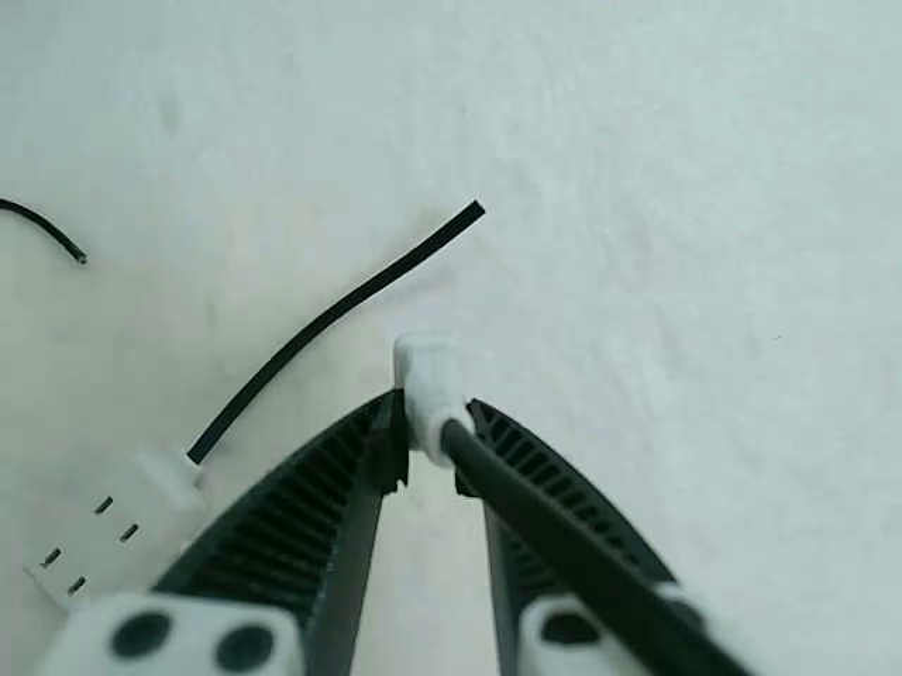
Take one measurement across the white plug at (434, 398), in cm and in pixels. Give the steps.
True span ≈ 1.2 cm
Endpoints: (405, 406), (463, 392)
Span in the image = √((463 - 405)² + (406 - 392)²) = 60 px
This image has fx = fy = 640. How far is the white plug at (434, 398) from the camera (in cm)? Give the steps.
Depth = focal length · true span / span in the image = 640 · 1.2 / 60 = 12.8 cm
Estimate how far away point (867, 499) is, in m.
0.195
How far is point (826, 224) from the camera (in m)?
0.208
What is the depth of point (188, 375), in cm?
22.6
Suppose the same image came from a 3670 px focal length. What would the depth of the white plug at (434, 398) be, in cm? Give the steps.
Depth = focal length · true span / span in the image = 3670 · 1.2 / 60 = 73.4 cm
